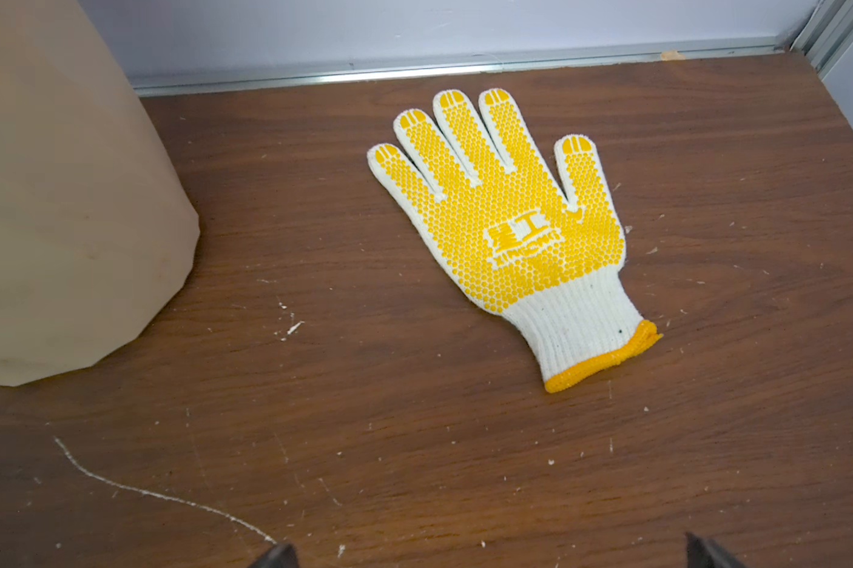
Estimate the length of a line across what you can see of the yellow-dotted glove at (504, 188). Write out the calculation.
True span ≈ 22.6 cm
Edges: (437, 95), (627, 358)
Apparent span = √((627 - 437)² + (358 - 95)²) = 324 px
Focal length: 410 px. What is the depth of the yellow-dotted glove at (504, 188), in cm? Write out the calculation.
Distance from the camera = focal length × true span / apparent span = 410 × 22.6 / 324 = 28.6 cm
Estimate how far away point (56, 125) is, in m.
0.150
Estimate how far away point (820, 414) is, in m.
0.240
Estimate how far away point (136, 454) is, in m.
0.207
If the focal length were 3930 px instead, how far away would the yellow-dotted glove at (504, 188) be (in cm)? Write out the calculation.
Distance from the camera = focal length × true span / apparent span = 3930 × 22.6 / 324 = 274.1 cm
